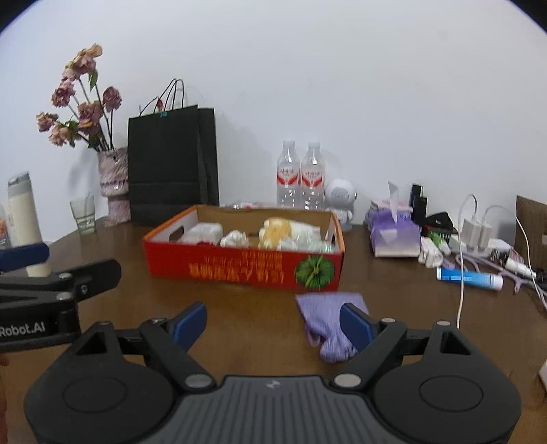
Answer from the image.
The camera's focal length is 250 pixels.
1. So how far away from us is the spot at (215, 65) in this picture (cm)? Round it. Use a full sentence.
The z-distance from the camera to the spot at (215, 65) is 59cm.
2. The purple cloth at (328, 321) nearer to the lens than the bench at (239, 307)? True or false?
true
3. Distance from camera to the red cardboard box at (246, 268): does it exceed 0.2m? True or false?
true
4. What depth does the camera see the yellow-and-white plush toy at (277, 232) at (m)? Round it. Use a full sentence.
In camera coordinates, the yellow-and-white plush toy at (277, 232) has a depth of 0.48m.
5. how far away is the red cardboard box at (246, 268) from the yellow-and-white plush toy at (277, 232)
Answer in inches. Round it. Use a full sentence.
In the real scene, the yellow-and-white plush toy at (277, 232) and the red cardboard box at (246, 268) are separated by 5in, point to point.
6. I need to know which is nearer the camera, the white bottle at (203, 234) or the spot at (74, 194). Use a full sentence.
Weighing the white bottle at (203, 234) against the spot at (74, 194) for camera distance, the nearer is the white bottle at (203, 234).
